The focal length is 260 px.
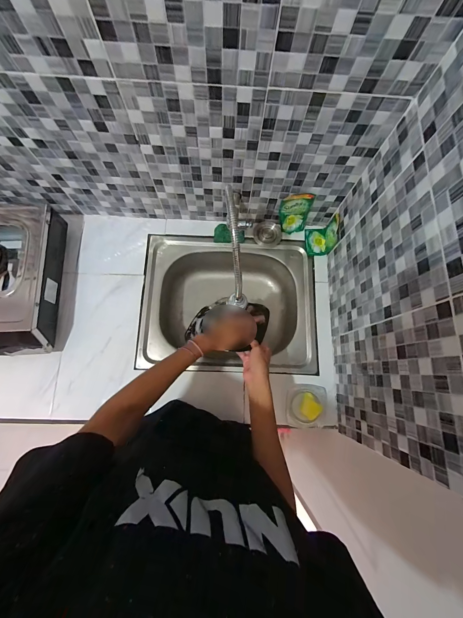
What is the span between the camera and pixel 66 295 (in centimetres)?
72.5

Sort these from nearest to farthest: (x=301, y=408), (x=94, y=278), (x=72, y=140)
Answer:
1. (x=72, y=140)
2. (x=301, y=408)
3. (x=94, y=278)

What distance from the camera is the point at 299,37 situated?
35.8cm

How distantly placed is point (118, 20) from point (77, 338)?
25.48 inches

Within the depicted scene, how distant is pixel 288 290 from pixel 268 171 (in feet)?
1.177

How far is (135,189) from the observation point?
675 millimetres

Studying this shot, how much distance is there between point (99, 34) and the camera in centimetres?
36.3

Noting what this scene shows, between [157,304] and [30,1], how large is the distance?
568 mm

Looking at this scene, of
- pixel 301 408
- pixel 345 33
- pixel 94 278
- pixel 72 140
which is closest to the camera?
pixel 345 33

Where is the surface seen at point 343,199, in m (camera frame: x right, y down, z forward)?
(0.298, -0.291, 0.687)

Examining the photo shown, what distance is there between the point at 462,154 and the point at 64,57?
583mm

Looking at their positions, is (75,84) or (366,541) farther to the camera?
(366,541)

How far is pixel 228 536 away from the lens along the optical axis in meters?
0.241

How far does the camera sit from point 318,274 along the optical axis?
0.774 metres

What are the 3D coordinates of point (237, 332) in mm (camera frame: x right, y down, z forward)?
(14, 56, 627)

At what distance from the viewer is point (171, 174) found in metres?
0.622

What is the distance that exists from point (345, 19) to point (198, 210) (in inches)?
19.24

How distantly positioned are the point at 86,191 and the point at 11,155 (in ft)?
0.519

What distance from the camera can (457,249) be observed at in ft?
1.127

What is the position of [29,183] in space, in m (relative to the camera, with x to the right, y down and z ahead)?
(-0.512, -0.319, 0.657)

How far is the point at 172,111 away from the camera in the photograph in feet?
1.530

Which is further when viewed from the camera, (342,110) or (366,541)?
(366,541)

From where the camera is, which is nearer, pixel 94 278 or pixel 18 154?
pixel 18 154
